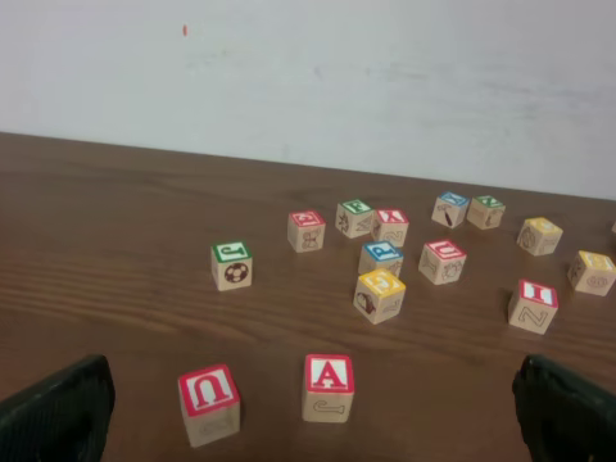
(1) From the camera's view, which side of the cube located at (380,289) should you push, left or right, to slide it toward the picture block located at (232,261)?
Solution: Right
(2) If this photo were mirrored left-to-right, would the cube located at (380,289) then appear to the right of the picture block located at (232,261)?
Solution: No
